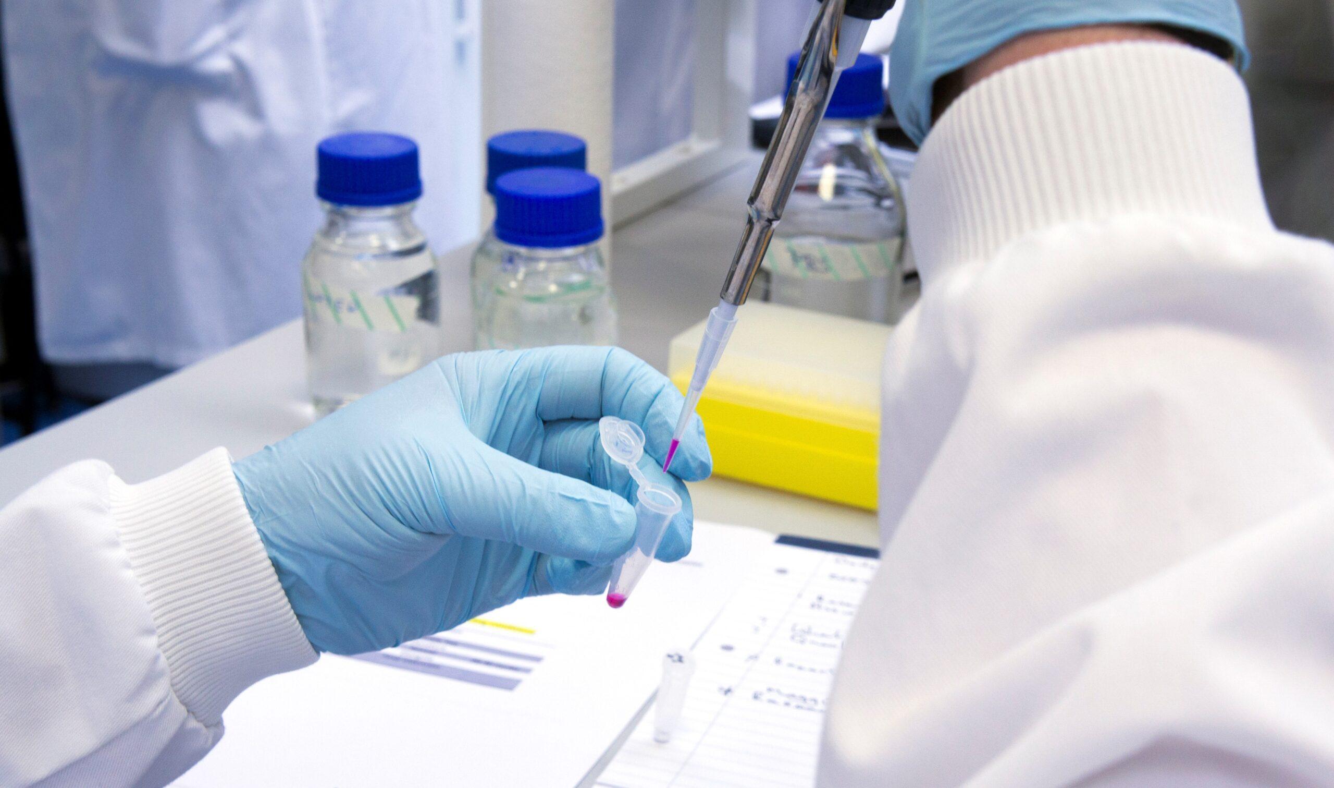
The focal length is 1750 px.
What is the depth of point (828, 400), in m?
0.72
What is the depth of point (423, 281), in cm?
78.7
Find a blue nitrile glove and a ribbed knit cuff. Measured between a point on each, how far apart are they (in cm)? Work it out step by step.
Blue nitrile glove: pixel (462, 492), depth: about 54.1 cm
Ribbed knit cuff: pixel (1084, 148), depth: about 44.4 cm
Offset in the image plane: about 19.2 cm
Depth offset = 54.1 - 44.4 = 9.7 cm
Straight-line distance = sqrt(offset in the image plane^2 + depth offset^2) = sqrt(19.2^2 + 9.7^2) = 21.5 cm
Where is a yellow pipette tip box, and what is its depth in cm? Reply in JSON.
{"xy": [792, 401], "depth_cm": 72.8}
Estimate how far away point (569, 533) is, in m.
0.55
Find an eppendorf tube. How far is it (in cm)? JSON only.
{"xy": [644, 506], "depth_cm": 54.4}
